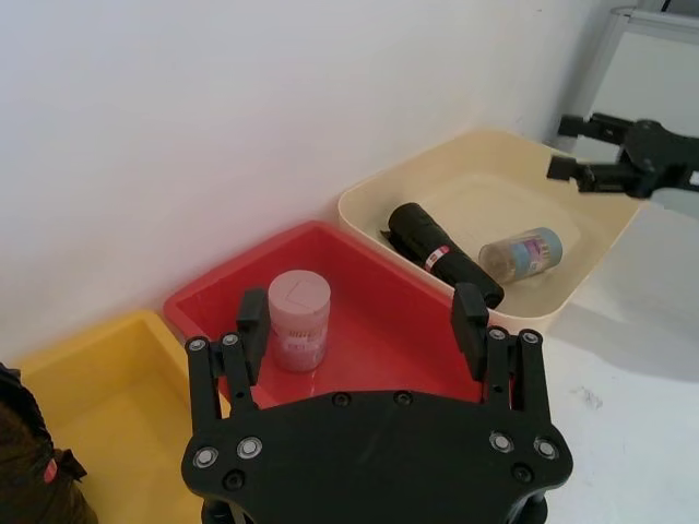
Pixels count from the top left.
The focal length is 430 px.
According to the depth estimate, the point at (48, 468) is 214 mm from the camera.
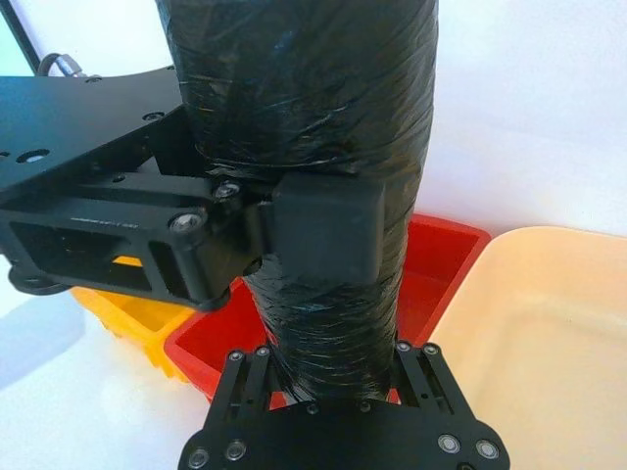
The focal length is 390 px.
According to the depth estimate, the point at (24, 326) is 445 mm from the camera.
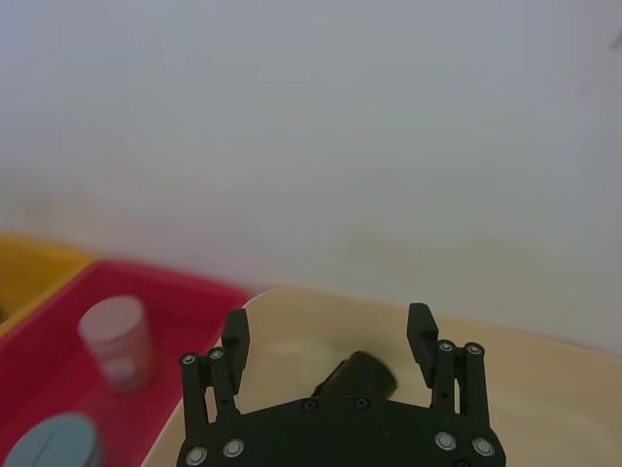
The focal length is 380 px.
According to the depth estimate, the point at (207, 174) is 339 mm from the camera.
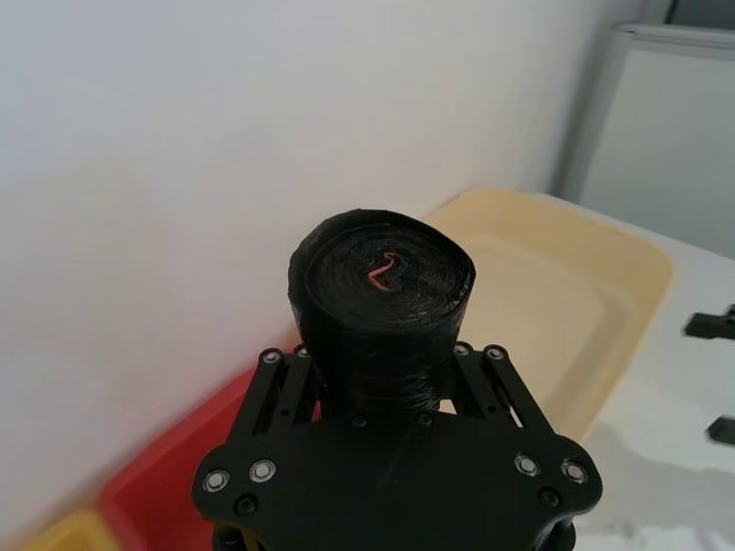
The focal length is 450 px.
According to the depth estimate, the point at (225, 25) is 253 mm from the camera.
